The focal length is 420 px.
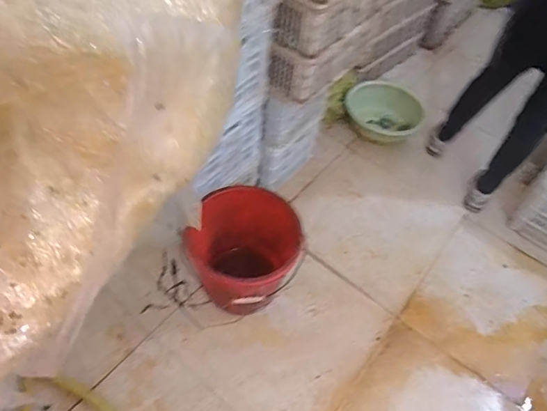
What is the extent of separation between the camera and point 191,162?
1.249 feet

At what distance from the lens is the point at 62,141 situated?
0.321 metres

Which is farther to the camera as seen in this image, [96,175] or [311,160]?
[311,160]

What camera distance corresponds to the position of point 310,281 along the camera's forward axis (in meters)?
1.621

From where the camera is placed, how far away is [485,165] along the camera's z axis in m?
1.974

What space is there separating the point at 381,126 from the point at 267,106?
954 mm

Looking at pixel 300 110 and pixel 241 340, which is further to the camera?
pixel 300 110

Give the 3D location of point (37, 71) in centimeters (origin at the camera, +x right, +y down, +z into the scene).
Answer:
(-16.2, -9.2, 28.9)

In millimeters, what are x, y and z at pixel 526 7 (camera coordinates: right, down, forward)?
(910, -712, 1516)

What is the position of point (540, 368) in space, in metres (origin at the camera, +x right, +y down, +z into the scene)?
(0.940, 0.575, 1.485)

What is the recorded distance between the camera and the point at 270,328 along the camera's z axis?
1475 millimetres

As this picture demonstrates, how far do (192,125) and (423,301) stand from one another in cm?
145.0

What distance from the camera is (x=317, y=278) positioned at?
1.630 metres

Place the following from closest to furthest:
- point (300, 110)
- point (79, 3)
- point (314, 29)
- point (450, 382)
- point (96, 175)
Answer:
point (79, 3) < point (96, 175) < point (314, 29) < point (450, 382) < point (300, 110)

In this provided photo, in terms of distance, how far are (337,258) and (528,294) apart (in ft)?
2.529

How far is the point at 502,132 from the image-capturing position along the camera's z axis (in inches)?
72.67

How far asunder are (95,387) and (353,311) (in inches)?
35.42

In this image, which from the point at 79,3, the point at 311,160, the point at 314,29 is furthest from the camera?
the point at 311,160

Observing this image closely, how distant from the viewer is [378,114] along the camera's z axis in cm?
219.8

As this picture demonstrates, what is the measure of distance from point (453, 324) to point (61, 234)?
1.538 meters

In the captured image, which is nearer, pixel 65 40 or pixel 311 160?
pixel 65 40

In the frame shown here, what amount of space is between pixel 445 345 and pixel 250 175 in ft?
3.071

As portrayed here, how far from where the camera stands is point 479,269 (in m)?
1.728
